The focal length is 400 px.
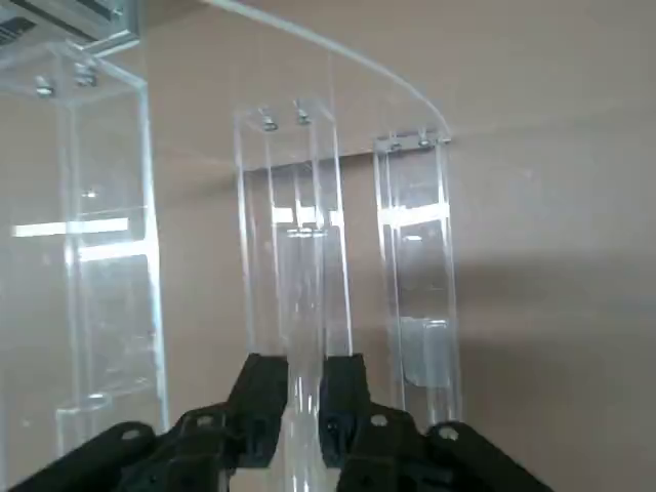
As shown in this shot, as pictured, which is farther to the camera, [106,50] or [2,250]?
[2,250]

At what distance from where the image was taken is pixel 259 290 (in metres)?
0.314

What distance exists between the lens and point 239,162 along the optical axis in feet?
1.047

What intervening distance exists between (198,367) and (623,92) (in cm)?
36.7

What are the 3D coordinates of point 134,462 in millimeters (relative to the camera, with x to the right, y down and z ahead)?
(-43, 46, 85)

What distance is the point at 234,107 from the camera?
32.7cm

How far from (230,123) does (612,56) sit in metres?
0.270

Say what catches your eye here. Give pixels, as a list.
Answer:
- thermometer (305, 347)

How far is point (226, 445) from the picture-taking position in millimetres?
91

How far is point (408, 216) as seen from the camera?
0.282 meters

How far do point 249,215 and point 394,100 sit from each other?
0.140m

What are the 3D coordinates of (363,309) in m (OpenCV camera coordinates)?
(0.024, 0.043, 0.293)

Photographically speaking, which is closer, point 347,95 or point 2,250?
point 347,95

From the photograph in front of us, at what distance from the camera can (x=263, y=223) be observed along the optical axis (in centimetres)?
31.0

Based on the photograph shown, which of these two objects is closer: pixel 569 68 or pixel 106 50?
pixel 569 68

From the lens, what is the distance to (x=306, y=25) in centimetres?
30.4

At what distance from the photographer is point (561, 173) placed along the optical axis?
249 millimetres

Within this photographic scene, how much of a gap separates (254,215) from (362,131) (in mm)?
105
